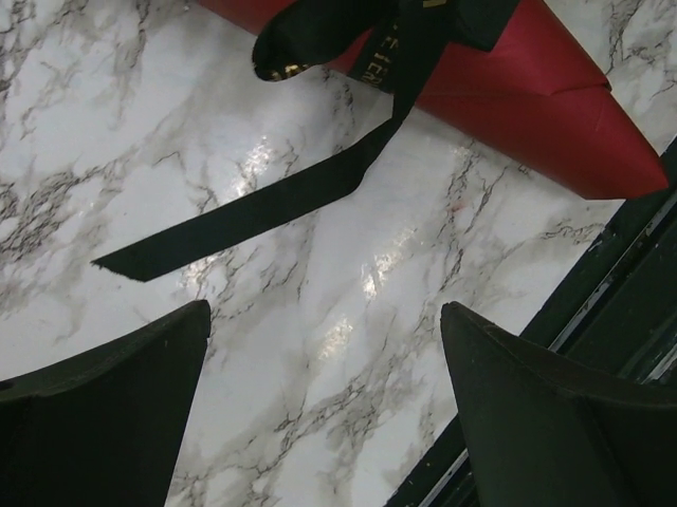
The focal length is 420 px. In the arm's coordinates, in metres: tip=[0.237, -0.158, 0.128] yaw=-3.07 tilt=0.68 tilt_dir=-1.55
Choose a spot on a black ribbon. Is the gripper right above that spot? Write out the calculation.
Black ribbon: pixel (309, 39)
Spot straight below the gripper: (323, 253)
Error right in the image ≈ -0.004 m
Error up in the image ≈ 0.098 m
Image right, in the arm's axes = (cos(yaw), sin(yaw)) = (cos(-3.07), sin(-3.07)) = (-0.997, -0.072)
Image up, in the arm's axes = (-sin(yaw), cos(yaw)) = (0.072, -0.997)
Move = error right · image right + error up · image up = -0.004 · (-0.997, -0.072) + 0.098 · (0.072, -0.997) = (0.011, -0.097) m
Goal = tip + move = (0.237, -0.158) + (0.011, -0.097) = (0.248, -0.255) m
Distance to move = √(0.011² + (-0.097)²) = 0.098 m
Lined up (within 0.02 m)? 0.098 ≥ 0.02, so no
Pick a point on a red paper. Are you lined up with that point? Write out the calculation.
Red paper: pixel (534, 99)
Spot straight below the gripper: (323, 253)
Error right in the image ≈ 0.099 m
Error up in the image ≈ 0.083 m
Image right, in the arm's axes = (cos(yaw), sin(yaw)) = (cos(-3.07), sin(-3.07)) = (-0.997, -0.072)
Image up, in the arm's axes = (-sin(yaw), cos(yaw)) = (0.072, -0.997)
Move = error right · image right + error up · image up = 0.099 · (-0.997, -0.072) + 0.083 · (0.072, -0.997) = (-0.093, -0.090) m
Goal = tip + move = (0.237, -0.158) + (-0.093, -0.090) = (0.144, -0.248) m
Distance to move = √((-0.093)² + (-0.090)²) = 0.129 m
Lined up (within 0.02 m)? 0.129 ≥ 0.02, so no
